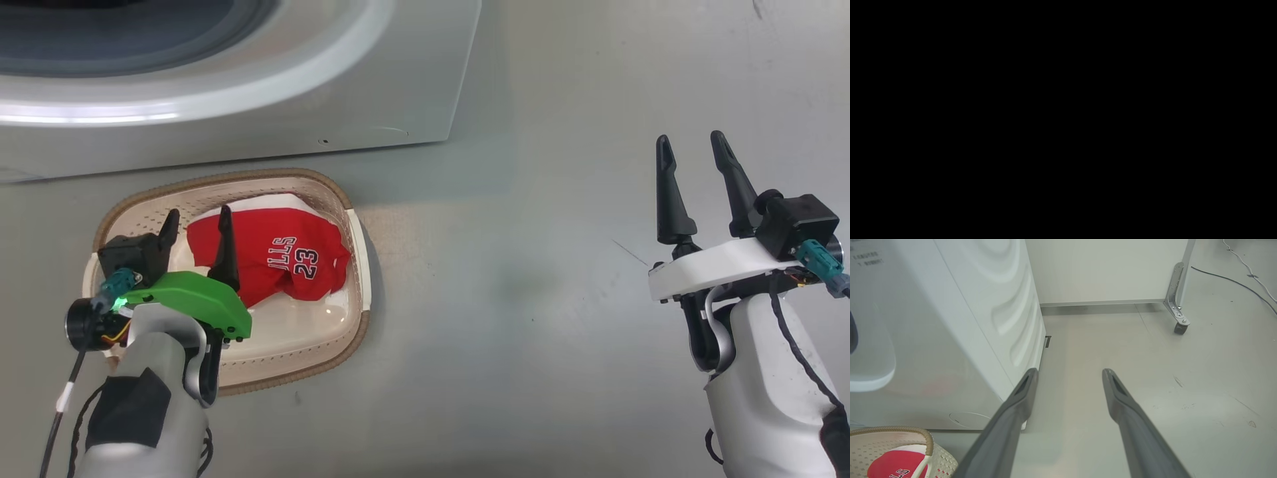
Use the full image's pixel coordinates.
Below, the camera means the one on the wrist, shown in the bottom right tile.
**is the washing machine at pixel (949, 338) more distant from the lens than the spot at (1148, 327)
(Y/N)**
N

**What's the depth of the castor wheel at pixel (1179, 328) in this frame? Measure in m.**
around 0.648 m

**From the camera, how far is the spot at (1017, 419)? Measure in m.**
around 0.077 m

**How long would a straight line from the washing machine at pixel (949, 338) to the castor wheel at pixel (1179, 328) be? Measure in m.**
around 0.771 m

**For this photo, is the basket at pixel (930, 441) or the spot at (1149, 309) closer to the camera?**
the basket at pixel (930, 441)

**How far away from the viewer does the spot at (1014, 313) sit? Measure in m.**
around 0.394 m

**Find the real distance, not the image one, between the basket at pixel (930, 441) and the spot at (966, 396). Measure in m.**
around 0.112 m

